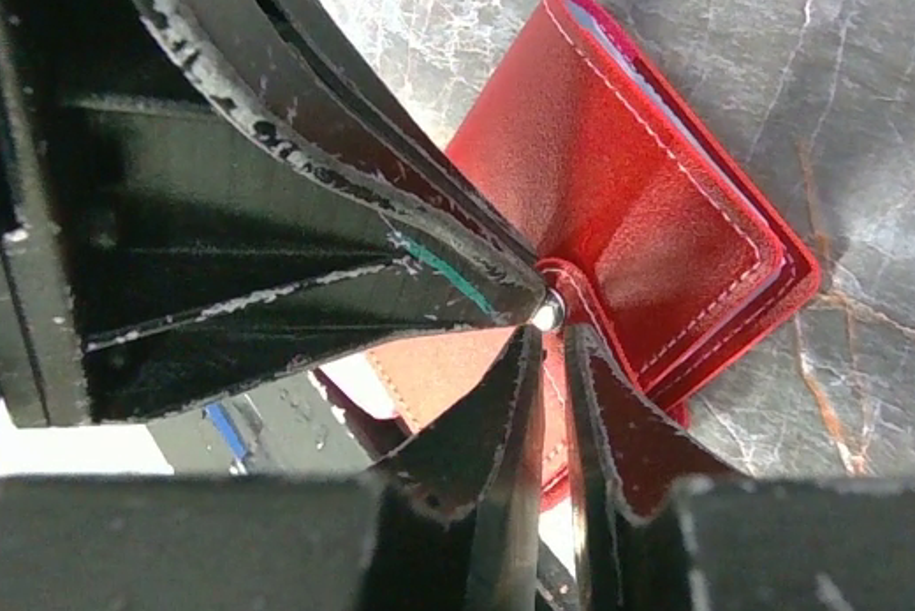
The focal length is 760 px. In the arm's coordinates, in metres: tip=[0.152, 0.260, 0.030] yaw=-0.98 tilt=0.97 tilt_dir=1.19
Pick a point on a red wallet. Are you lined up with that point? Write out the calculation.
Red wallet: at (676, 263)
Spot straight below the gripper: (622, 319)
Gap right in the picture ≈ 0.023 m
Gap up in the picture ≈ 0.017 m
Picture right, in the arm's axes = (cos(yaw), sin(yaw)) = (cos(-0.98), sin(-0.98)) = (0.557, -0.830)
Picture up, in the arm's axes = (-sin(yaw), cos(yaw)) = (0.830, 0.557)
Move = gap right · picture right + gap up · picture up = 0.023 · (0.557, -0.830) + 0.017 · (0.830, 0.557) = (0.027, -0.010) m
New position = tip + move = (0.152, 0.260) + (0.027, -0.010) = (0.179, 0.250) m
Distance to move = √(0.027² + (-0.010)²) = 0.029 m
Lined up (within 0.02 m)? 0.029 ≥ 0.02, so no
